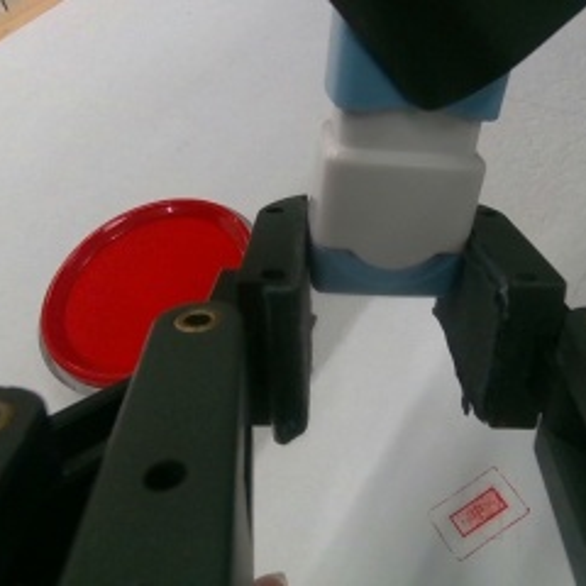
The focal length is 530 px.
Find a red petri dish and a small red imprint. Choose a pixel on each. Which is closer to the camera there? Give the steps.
Red petri dish: pixel (142, 267), depth ≈ 18.3 cm
Small red imprint: pixel (484, 506), depth ≈ 13.2 cm
Compare the depths: 13.2 < 18.3
Closer to the camera: small red imprint
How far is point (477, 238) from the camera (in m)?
0.099
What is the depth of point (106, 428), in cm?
7.3
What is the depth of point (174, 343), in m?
0.071
